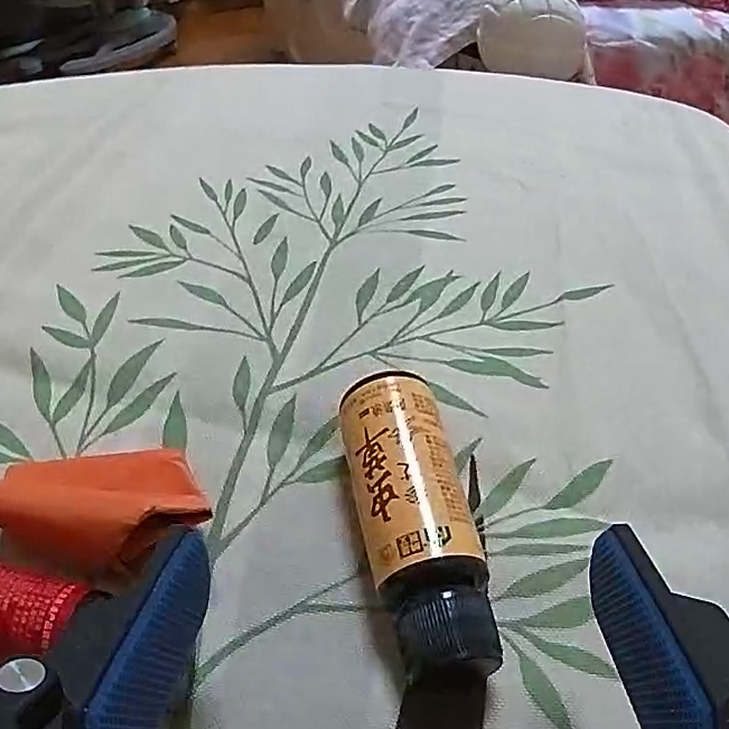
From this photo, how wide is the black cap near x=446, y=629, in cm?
Around 1.9 cm across.
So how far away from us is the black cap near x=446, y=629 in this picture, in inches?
I'd say 4.9 in.
